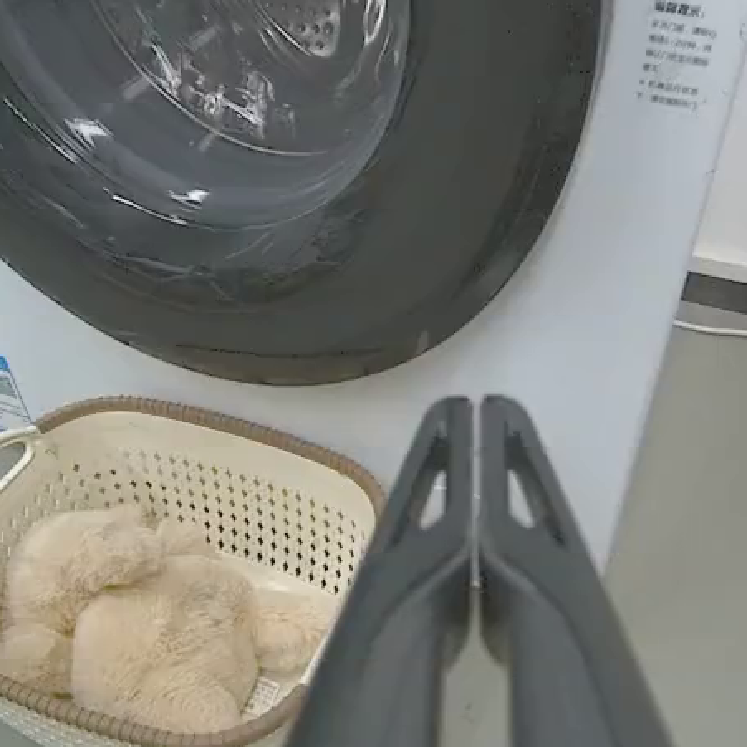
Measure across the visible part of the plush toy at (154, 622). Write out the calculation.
Real span ≈ 20.7 cm
Edges: (9, 565), (280, 672)
Span in pixels = √((280 − 9)² + (672 − 565)²) = 291 px
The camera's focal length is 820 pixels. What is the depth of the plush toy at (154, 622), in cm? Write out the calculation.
Distance = focal length × real span / span in pixels = 820 × 20.7 / 291 = 58.3 cm
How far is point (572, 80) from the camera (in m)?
0.350
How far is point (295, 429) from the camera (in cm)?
62.6
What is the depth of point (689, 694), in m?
0.646
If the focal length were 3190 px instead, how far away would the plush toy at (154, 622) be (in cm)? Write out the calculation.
Distance = focal length × real span / span in pixels = 3190 × 20.7 / 291 = 226.9 cm
